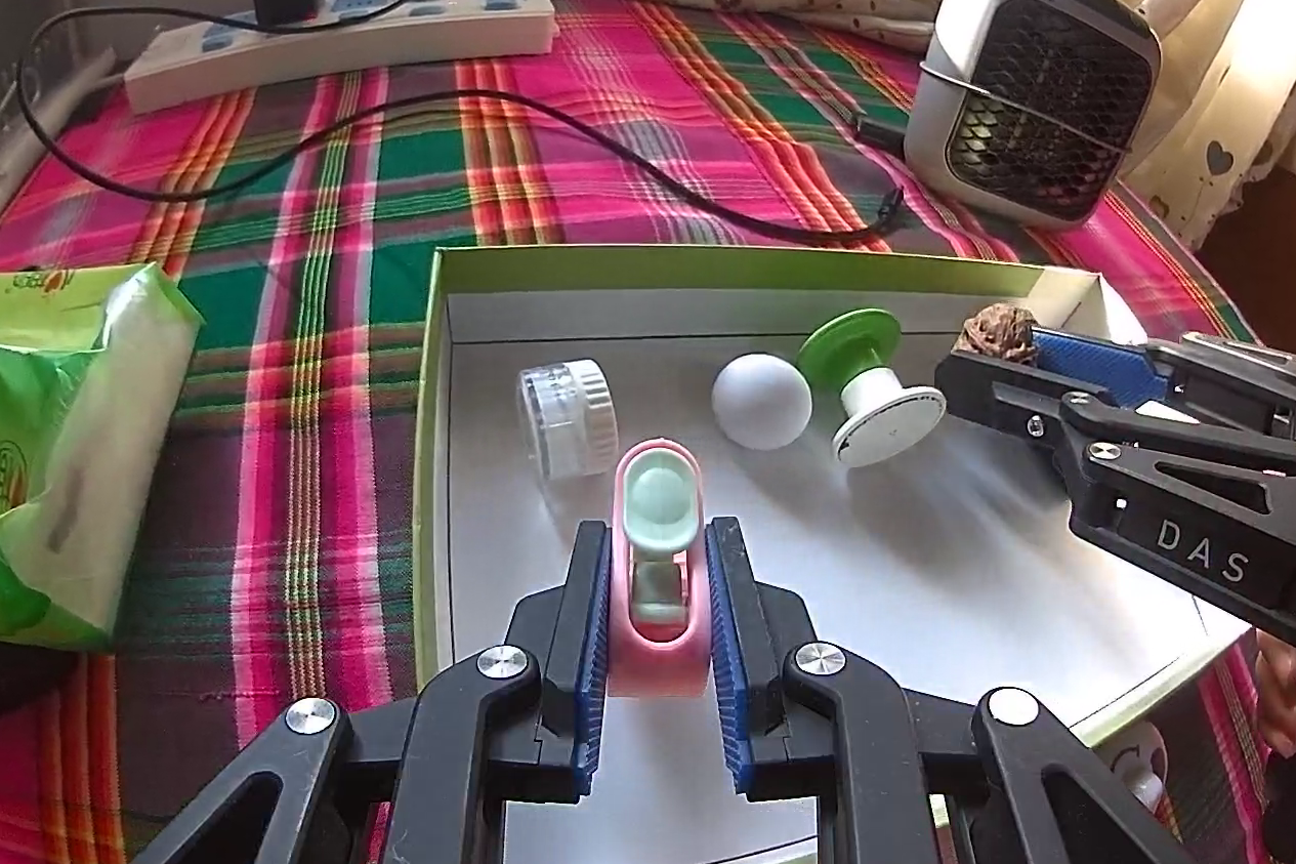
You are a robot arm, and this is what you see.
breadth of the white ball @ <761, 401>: 2.6 cm.
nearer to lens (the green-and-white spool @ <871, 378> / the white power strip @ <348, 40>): The green-and-white spool.
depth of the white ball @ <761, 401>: 15.5 cm.
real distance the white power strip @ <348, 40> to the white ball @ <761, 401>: 28.6 cm.
